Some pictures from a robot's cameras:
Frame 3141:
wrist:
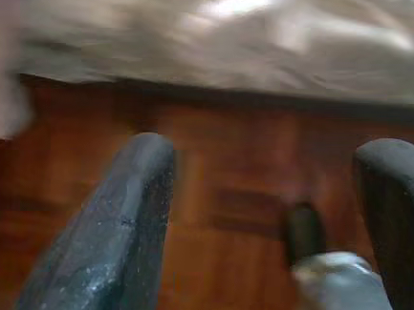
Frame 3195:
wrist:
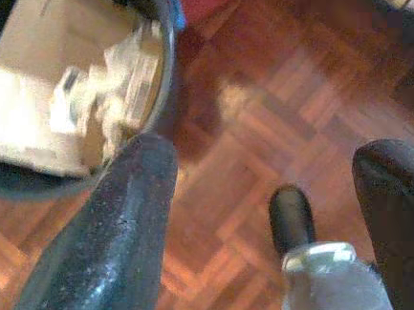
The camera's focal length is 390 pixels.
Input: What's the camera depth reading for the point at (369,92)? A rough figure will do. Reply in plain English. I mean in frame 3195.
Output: The point at (369,92) sits 635 mm from the camera.
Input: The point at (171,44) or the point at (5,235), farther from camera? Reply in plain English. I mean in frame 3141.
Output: Between the point at (171,44) and the point at (5,235), the object deeper in the scene is the point at (5,235).
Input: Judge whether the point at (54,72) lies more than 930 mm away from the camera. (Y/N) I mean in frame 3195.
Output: N
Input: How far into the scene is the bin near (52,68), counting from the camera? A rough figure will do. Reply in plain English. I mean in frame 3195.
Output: The bin near (52,68) has a depth from the camera of 541 mm.
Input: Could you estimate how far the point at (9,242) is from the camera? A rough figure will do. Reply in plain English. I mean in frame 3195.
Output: The distance from the camera to the point at (9,242) is 753 mm.
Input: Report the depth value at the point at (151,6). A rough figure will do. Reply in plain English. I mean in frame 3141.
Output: The distance from the camera to the point at (151,6) is 281 mm.
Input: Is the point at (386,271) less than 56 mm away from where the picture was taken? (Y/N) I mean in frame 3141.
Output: N
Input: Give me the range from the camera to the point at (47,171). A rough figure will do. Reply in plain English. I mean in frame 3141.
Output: The range from the camera to the point at (47,171) is 896 mm.
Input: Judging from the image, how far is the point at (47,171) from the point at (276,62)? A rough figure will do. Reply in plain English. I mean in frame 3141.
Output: A string stretched from the point at (47,171) to the point at (276,62) would measure 726 mm.
